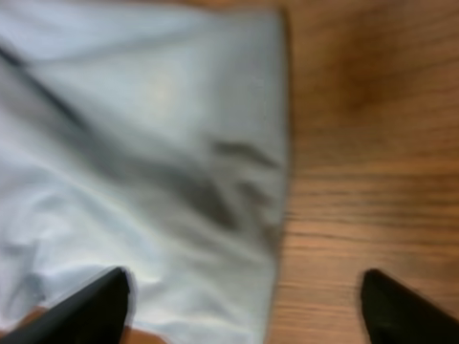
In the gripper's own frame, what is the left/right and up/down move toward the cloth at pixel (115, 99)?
Left by 6.4 cm, up by 4.0 cm.
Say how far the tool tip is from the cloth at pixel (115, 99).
11.1 cm.
